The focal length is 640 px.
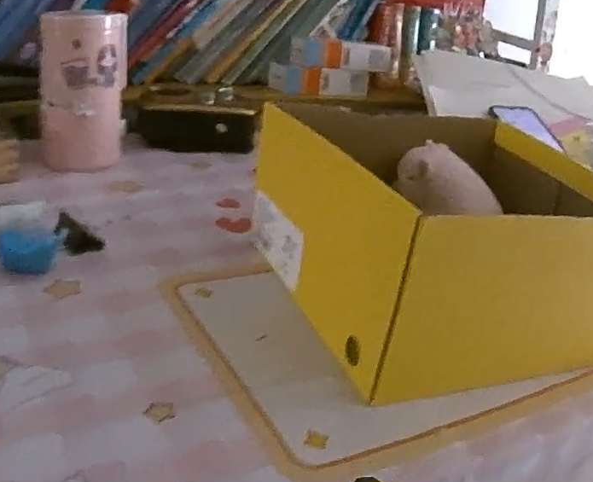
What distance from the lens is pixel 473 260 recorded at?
329 mm

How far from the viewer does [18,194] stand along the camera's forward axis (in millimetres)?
553

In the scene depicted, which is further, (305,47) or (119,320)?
(305,47)

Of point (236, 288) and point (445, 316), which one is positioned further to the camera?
point (236, 288)

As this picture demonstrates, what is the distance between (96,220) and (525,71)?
683 millimetres

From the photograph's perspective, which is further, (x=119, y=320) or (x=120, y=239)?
(x=120, y=239)

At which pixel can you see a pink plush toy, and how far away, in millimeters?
(445, 179), 497 millimeters

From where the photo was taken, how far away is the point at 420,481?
0.311 metres

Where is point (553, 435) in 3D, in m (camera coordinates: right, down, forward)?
(0.165, 0.112, 0.363)

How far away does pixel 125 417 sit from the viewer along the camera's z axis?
0.312 meters

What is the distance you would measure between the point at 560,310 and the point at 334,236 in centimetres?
15.2

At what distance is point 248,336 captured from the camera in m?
0.399

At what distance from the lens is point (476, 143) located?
563mm

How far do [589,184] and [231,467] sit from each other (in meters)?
0.357

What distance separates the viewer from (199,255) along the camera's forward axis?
0.486 metres

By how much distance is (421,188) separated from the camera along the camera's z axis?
0.505 meters

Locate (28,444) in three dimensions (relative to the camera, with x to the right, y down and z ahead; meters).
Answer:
(-0.129, 0.099, 0.280)

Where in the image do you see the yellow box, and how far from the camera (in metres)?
[488, 299], 0.347 metres

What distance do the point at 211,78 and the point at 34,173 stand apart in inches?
13.85
